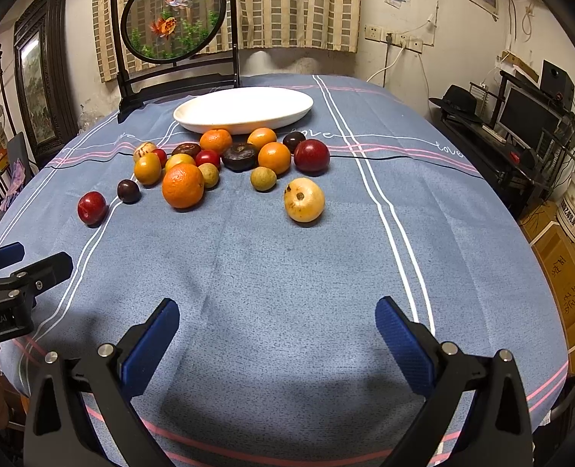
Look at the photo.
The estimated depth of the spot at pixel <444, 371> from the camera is 5.1 cm.
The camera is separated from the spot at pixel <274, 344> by 13.6 cm.
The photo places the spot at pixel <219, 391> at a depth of 11.2 cm.
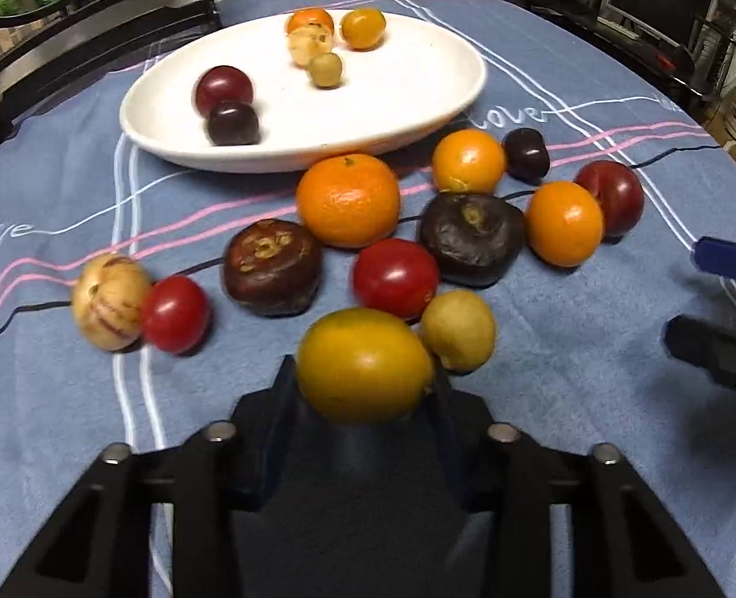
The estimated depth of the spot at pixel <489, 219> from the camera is 14.0 cm.
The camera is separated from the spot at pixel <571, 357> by 12.9 cm.
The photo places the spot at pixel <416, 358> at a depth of 10.3 cm.
